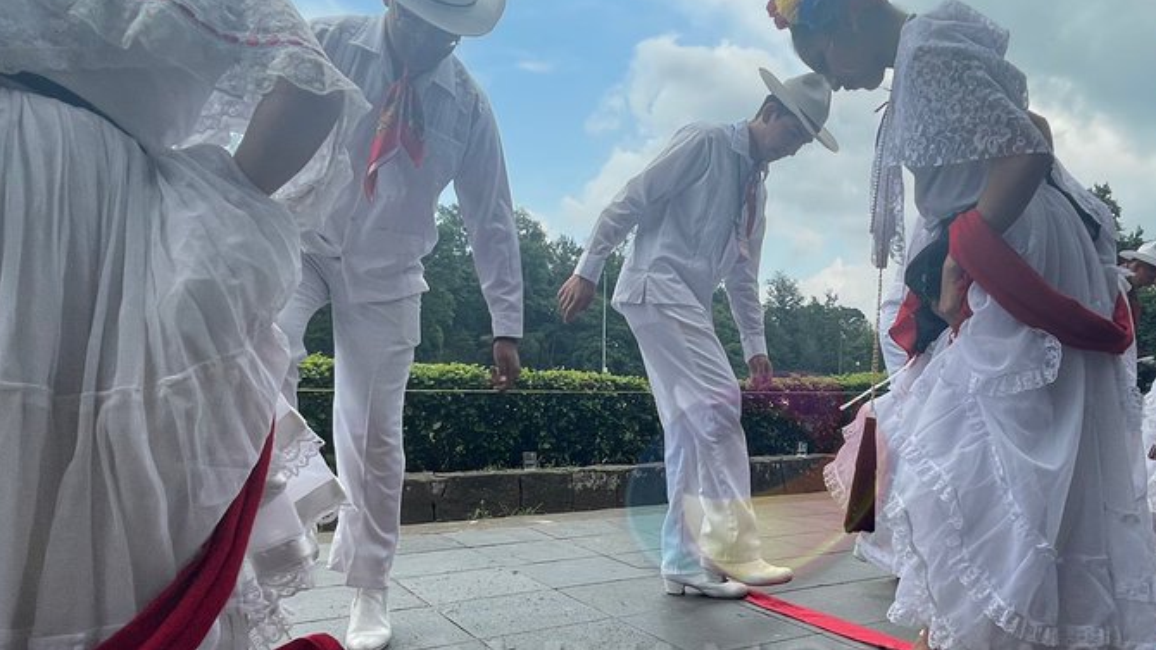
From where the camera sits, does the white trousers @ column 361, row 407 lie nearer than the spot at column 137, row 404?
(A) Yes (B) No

(B)

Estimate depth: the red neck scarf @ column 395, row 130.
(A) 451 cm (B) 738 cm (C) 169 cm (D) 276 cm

(D)

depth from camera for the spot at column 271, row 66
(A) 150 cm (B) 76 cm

(A)

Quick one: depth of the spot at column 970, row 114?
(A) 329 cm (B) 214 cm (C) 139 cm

(B)

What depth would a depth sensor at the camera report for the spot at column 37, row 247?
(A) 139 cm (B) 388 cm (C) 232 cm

(A)

